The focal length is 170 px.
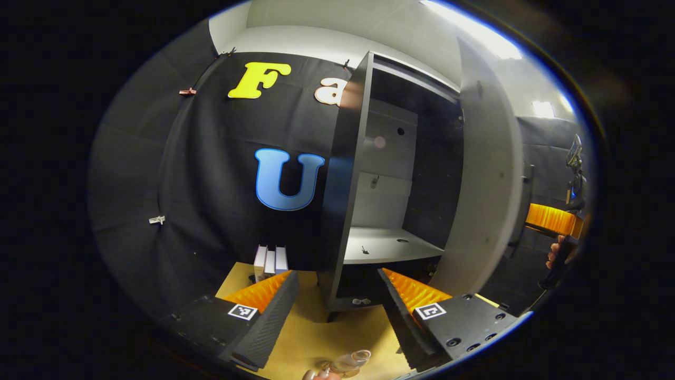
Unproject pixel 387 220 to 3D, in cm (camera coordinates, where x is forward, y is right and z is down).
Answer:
(68.5, 22.2, 13.7)

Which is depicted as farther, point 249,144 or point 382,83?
point 249,144

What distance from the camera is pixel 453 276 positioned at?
356 mm

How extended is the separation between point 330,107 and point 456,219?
0.791 m

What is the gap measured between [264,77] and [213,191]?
2.329 feet

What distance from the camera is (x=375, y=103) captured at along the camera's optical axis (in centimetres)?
62.2

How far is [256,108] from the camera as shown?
65.6 cm

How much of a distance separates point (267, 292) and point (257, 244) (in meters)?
0.726

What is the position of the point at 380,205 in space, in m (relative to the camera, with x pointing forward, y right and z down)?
(0.670, 0.183, 0.061)

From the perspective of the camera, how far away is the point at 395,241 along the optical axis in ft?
1.752

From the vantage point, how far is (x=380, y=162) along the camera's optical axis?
2.140ft

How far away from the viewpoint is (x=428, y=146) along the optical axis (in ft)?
1.967

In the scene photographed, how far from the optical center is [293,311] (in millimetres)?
454

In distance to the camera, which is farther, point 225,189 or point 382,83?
point 225,189

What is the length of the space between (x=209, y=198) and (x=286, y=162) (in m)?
0.422

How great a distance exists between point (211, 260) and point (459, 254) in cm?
106.6

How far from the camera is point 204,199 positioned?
2.016ft

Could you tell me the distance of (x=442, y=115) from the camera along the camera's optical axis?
500 millimetres

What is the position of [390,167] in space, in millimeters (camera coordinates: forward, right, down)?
(664, 226, -117)

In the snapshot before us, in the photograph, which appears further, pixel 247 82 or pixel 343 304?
pixel 247 82

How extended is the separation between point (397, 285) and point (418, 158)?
68.0cm
